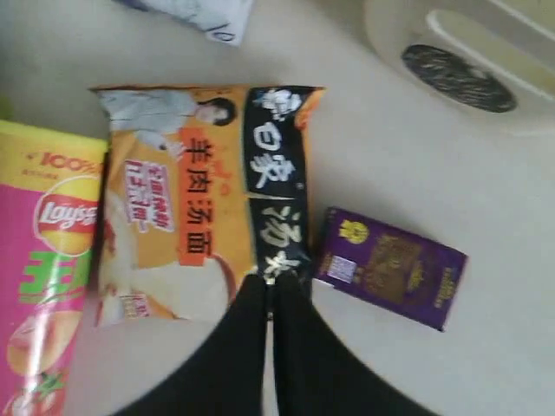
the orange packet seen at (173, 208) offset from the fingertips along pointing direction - 5.3 in.
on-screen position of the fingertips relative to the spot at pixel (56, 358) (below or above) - Above.
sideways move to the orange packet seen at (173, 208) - Left by 2.3 in.
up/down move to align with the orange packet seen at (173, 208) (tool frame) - Down by 1.1 in.
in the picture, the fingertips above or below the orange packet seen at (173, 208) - Below.
